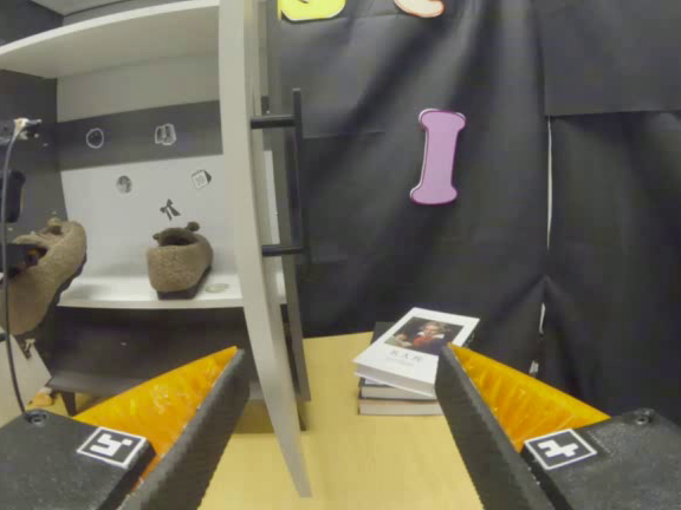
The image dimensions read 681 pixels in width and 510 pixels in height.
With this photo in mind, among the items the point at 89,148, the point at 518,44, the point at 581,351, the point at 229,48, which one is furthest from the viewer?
the point at 581,351

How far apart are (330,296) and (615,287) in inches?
32.74

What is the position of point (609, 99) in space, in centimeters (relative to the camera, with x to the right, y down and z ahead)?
(69.4, -41.9, 70.1)

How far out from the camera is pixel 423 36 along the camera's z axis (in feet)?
2.898

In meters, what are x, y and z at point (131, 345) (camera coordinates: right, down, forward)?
(-0.431, 0.229, 0.683)

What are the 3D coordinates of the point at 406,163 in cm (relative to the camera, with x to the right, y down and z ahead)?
(18.4, -28.5, 100.4)

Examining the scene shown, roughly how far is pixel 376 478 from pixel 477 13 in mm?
1295

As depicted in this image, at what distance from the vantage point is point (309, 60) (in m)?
0.898

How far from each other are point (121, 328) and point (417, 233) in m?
0.839

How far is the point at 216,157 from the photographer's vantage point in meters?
0.710

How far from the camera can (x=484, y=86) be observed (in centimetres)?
92.7

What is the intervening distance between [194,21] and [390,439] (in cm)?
82.9

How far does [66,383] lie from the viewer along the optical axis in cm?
52.3

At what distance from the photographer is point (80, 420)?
0.265 feet

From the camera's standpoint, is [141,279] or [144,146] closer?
[141,279]

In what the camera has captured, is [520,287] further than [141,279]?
Yes

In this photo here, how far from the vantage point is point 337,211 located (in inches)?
40.83

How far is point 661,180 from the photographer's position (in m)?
0.632

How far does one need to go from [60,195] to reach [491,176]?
1126 mm

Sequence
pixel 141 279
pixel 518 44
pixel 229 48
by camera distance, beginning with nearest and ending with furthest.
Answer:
pixel 229 48
pixel 141 279
pixel 518 44

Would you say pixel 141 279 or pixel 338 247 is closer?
pixel 141 279

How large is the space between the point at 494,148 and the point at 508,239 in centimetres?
32.0

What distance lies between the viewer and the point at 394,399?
675 mm
